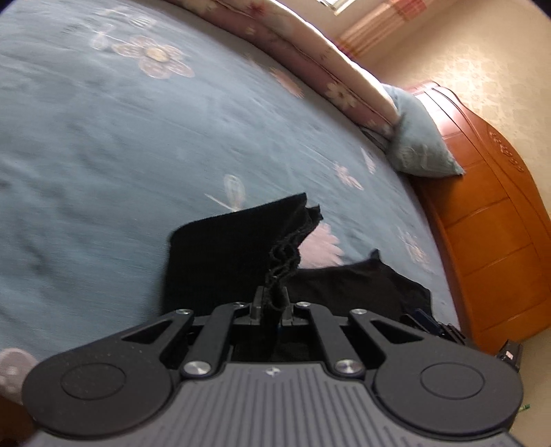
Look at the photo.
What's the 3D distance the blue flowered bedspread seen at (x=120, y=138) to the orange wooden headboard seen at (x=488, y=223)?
About 1.300 meters.
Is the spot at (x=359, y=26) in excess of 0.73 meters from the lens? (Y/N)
Y.
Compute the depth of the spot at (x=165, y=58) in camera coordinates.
About 0.394 meters.
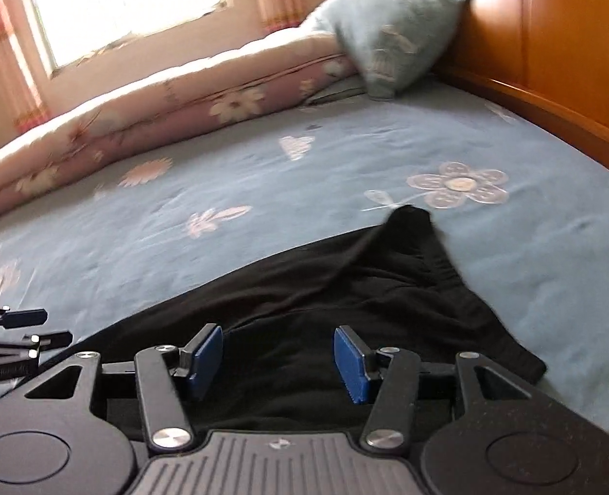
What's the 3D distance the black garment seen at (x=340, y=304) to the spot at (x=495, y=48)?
About 0.752 meters.
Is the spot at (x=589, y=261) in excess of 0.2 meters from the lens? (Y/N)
Y.
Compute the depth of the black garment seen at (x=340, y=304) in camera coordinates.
About 0.378 meters.
